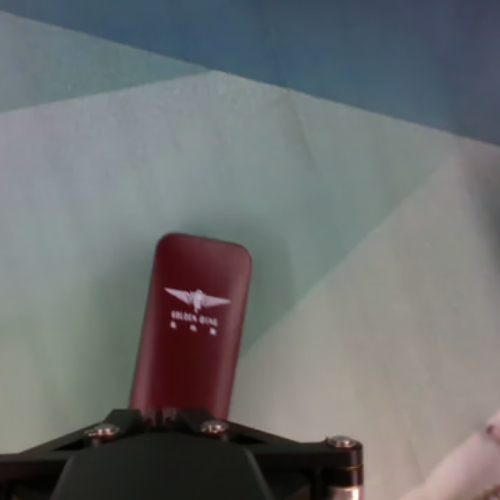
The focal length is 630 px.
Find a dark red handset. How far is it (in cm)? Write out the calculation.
Pixel: (190, 339)
Edges: (145, 319), (241, 336)
Span in pixels = sqrt((241 - 145)**2 + (336 - 319)**2) = 97 px
Actual span ~ 4.7 cm
Distance = focal length * actual span / span in pixels = 630 * 4.7 / 97 = 30.5 cm
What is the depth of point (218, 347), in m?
0.30
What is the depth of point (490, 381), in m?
0.34
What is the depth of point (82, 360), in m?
0.33
